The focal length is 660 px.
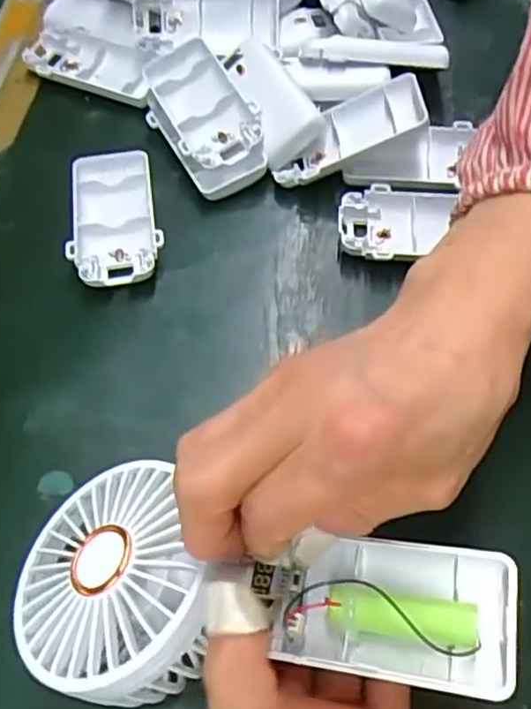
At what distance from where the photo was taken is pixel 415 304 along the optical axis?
0.229 metres

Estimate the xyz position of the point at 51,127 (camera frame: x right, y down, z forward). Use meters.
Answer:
(-0.142, -0.150, 0.446)

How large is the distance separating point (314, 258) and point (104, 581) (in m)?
0.218

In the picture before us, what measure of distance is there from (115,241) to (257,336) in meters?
0.101

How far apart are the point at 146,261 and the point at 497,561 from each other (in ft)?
0.784

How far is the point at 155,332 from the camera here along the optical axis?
1.163 feet

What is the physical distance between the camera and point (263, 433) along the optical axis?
0.633 feet

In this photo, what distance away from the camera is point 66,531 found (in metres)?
0.268

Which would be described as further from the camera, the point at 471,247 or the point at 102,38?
the point at 102,38

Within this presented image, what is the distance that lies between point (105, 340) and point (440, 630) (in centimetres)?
22.6

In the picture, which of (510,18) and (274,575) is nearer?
(274,575)

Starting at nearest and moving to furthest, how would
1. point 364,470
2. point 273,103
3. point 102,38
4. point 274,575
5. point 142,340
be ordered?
point 364,470 < point 274,575 < point 142,340 < point 273,103 < point 102,38

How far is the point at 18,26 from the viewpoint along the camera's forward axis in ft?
1.581

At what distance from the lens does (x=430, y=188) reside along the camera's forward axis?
39.2 cm

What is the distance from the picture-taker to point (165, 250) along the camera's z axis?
1.248 ft

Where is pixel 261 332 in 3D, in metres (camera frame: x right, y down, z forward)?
(-0.002, -0.012, 0.360)

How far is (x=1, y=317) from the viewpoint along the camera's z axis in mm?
363

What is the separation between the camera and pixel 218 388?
1.120 ft

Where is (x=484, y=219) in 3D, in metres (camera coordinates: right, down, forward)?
(0.078, -0.048, 0.236)

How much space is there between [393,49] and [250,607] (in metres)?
0.362

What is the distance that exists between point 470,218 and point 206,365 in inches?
6.21

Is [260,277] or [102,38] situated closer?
[260,277]

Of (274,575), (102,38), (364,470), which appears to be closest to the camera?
(364,470)
